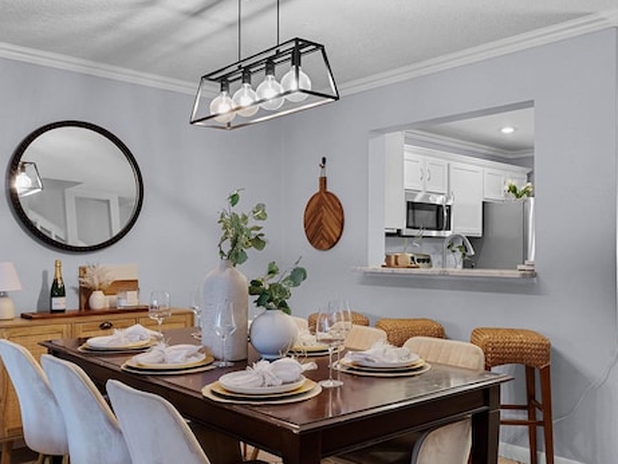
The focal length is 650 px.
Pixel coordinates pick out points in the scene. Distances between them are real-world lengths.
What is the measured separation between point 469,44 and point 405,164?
2.25 metres

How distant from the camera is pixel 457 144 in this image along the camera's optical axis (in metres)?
6.75

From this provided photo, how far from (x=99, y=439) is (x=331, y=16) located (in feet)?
7.62

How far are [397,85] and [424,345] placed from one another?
7.29 ft

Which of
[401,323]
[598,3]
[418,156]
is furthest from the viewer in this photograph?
[418,156]

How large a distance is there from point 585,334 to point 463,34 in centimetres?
178

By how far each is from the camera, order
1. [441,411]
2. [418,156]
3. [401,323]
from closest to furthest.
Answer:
[441,411] → [401,323] → [418,156]

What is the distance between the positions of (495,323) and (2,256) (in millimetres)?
2950

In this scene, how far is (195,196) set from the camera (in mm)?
4792

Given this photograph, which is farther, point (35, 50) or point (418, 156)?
point (418, 156)

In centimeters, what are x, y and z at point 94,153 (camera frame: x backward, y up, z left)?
(-427, 51, 139)

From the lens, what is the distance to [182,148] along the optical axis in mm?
4734

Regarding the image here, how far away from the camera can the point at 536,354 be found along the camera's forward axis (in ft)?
10.9

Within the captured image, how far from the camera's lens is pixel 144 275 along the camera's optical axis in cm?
452

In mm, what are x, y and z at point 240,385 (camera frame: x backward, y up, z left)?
(-1914, -451, 200)

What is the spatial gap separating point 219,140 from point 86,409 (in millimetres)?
3052

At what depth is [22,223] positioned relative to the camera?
3.99 meters

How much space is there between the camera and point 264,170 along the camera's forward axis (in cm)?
518

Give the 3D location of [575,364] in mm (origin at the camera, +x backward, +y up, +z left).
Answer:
(-3433, -709, -1433)

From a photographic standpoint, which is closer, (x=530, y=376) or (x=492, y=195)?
(x=530, y=376)

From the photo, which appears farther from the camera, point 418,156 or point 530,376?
point 418,156

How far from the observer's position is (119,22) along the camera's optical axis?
3489mm

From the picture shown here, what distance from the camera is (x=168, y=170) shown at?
4.65 metres
